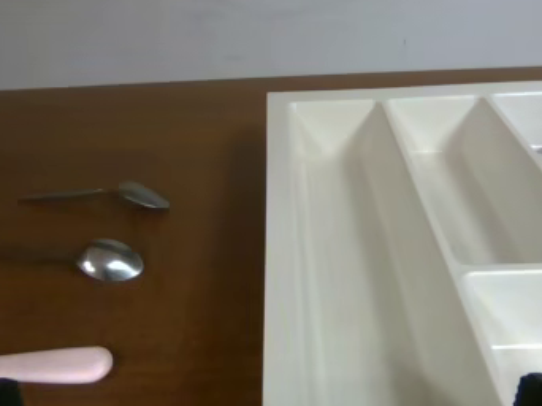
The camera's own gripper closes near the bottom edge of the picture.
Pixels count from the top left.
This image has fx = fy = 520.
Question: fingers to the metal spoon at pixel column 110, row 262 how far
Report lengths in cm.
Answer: 25.4 centimeters

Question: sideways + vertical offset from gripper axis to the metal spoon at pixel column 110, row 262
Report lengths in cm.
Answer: left 10.3 centimeters / down 9.5 centimeters

